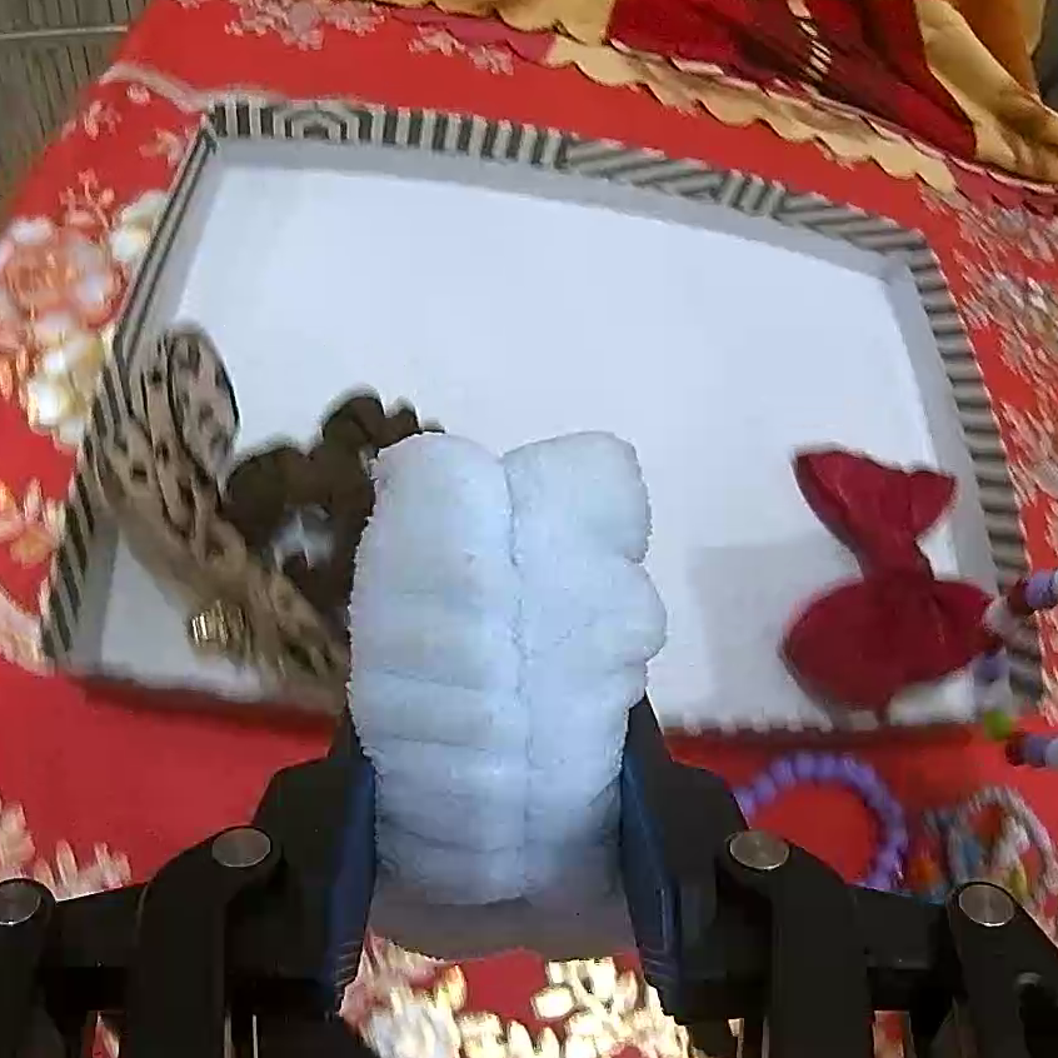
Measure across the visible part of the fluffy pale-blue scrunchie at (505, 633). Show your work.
Real size ≈ 4.1 cm
Opposite edges: (347, 683), (645, 690)
Size in the image = √((645 - 347)² + (690 - 683)²) = 298 px
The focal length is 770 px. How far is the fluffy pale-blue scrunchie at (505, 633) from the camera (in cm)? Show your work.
Distance from the camera = focal length · real size / size in the image = 770 · 4.1 / 298 = 10.6 cm
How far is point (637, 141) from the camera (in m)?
0.35
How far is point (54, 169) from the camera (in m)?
0.27
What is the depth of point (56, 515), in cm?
22.9
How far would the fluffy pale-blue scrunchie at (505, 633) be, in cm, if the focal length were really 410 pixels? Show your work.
Distance from the camera = focal length · real size / size in the image = 410 · 4.1 / 298 = 5.6 cm
